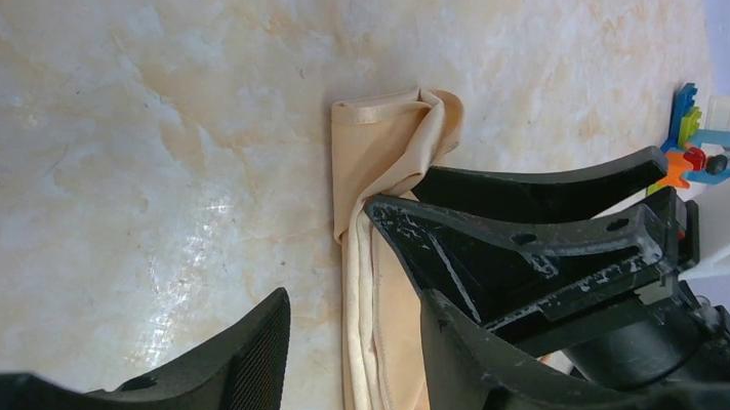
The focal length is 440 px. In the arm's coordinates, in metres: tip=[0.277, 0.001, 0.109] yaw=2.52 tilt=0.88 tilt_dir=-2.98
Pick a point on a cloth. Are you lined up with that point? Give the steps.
Cloth: pixel (395, 130)
Going straight down, the gripper lands at: (229, 238)
Gap right in the image ≈ 0.084 m
Gap up in the image ≈ 0.050 m
Image right, in the arm's axes = (cos(yaw), sin(yaw)) = (cos(2.52), sin(2.52)) = (-0.813, 0.582)
Image up, in the arm's axes = (-sin(yaw), cos(yaw)) = (-0.582, -0.813)
Move = gap right × image right + gap up × image up = 0.084 × (-0.813, 0.582) + 0.050 × (-0.582, -0.813) = (-0.097, 0.008) m
Target = tip + move = (0.277, 0.001) + (-0.097, 0.008) = (0.180, 0.009) m
Length of the move = √((-0.097)² + 0.008²) = 0.097 m
Lined up (within 0.02 m)? 0.097 ≥ 0.02, so no
